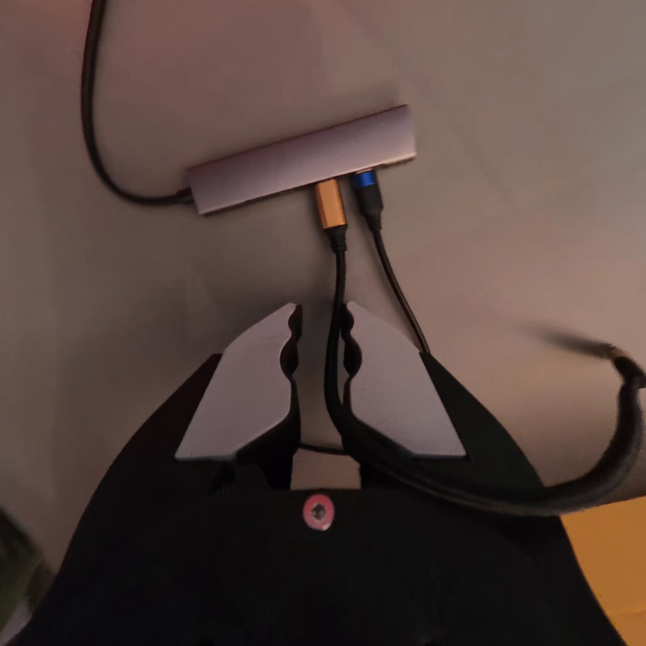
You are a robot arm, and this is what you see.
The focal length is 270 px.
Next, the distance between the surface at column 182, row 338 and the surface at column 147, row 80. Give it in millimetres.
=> Around 129 mm, point to point.
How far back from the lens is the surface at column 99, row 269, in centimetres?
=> It's about 15.5 cm away.
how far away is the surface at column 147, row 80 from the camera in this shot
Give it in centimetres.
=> About 12.8 cm from the camera.
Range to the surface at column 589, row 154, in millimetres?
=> Close to 121 mm.
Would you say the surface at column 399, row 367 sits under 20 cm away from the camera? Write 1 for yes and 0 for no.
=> 1
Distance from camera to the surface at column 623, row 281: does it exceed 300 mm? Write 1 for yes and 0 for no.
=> 0
